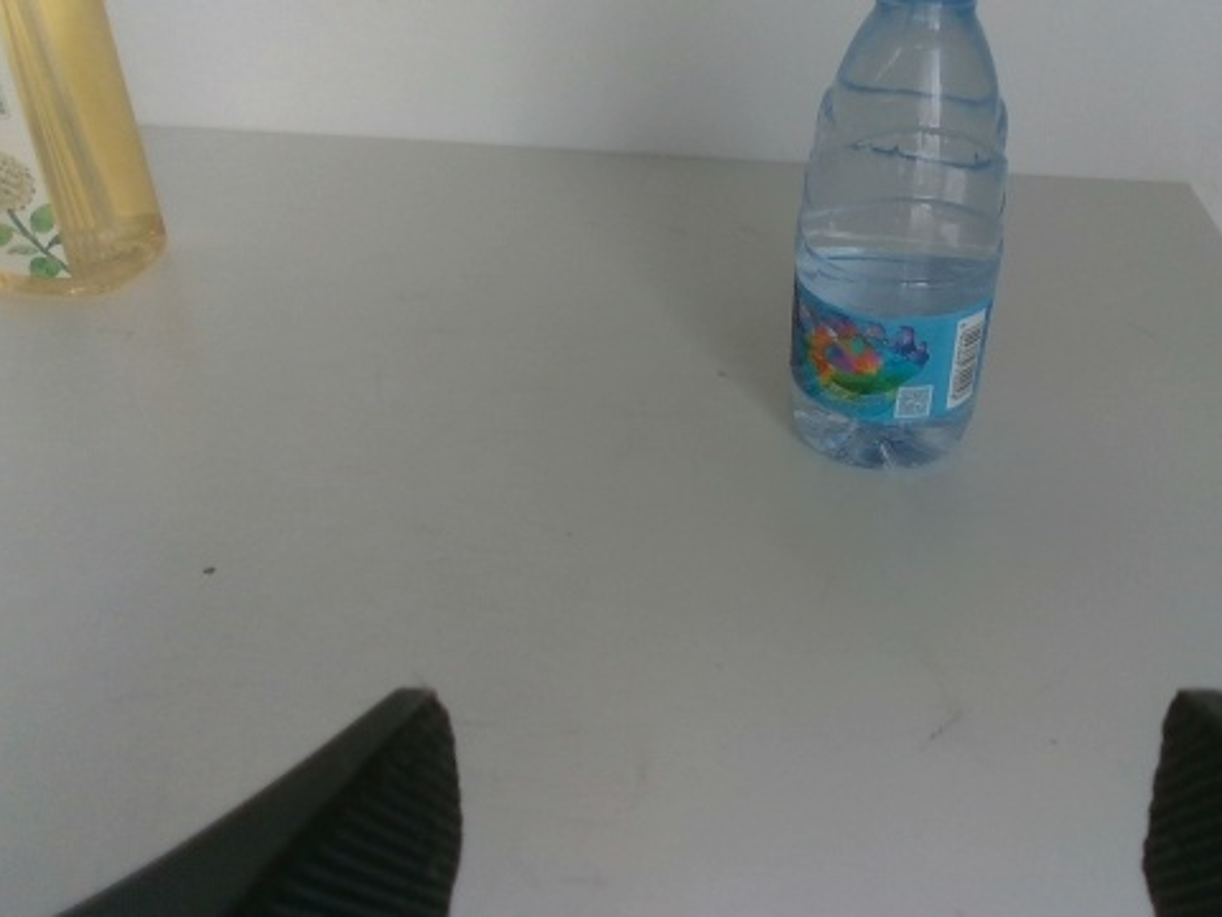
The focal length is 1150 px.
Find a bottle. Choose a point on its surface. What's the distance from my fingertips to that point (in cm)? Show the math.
Where the fingertips would meet: at (814, 764), depth ≈ 11.9 cm
Bottle: at (907, 164), depth ≈ 33.4 cm
Forward = object depth − fingertip depth = 33.4 − 11.9 = 21.5 cm
Right of the fingertips ≈ 3.9 cm
Down from the fingertips ≈ -11.6 cm
Distance = √(forward² + right² + down²) = √(21.5² + 3.9² + (-11.6)²) = 24.7 cm
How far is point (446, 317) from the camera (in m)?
0.47
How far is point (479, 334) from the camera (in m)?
0.46
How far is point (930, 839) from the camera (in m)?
0.27
